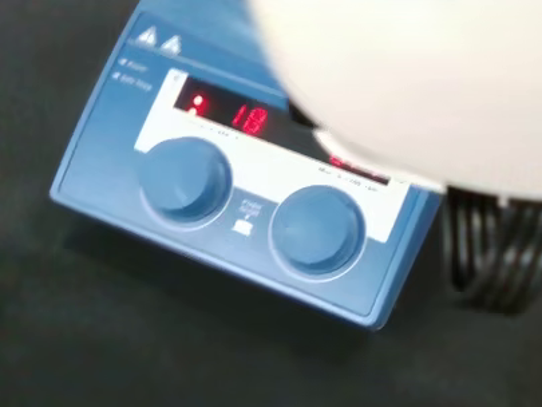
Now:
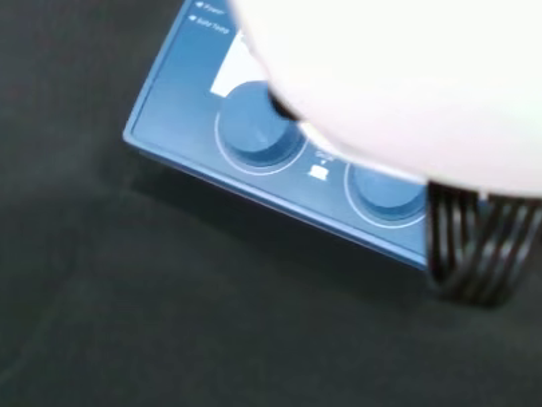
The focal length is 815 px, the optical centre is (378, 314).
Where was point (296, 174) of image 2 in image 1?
[220, 230]
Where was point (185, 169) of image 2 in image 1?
[112, 225]
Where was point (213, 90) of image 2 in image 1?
[137, 146]
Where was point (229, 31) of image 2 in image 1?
[152, 87]
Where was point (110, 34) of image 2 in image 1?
[47, 86]
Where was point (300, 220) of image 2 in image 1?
[228, 274]
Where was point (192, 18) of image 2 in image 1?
[115, 75]
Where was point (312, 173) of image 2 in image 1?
[236, 228]
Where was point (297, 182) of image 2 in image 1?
[222, 238]
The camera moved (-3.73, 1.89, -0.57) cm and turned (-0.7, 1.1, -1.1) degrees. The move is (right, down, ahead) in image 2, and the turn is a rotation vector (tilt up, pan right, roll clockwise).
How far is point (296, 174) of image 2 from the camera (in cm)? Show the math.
Same point in image 1: (220, 230)
Lens distortion: small
With the camera's turn undone = (220, 230) rotated by (0.7, -1.1, 1.1) degrees = (205, 216)
Disparity in x = 205 - 296 = -91 px
Pixels from centre = 205 - 378 = -173 px
Depth = (focal length × move right - pixels from centre × move ahead) / disparity = (815 × (-3.73) - (-173) × (-0.57)) / (-91) = (-3039.95 - 98.61) / (-91) = -3138.56 / (-91) = 34.5 cm
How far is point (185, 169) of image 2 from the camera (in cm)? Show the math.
Same point in image 1: (112, 225)
Lens distortion: small
With the camera's turn undone = (112, 225) rotated by (0.7, -1.1, 1.1) degrees = (96, 209)
Disparity in x = 96 - 185 = -89 px
Pixels from centre = 96 - 378 = -282 px
Depth = (focal length × move right - pixels from centre × move ahead) / disparity = (815 × (-3.73) - (-282) × (-0.57)) / (-89) = (-3039.95 - 160.74) / (-89) = -3200.69 / (-89) = 36.0 cm
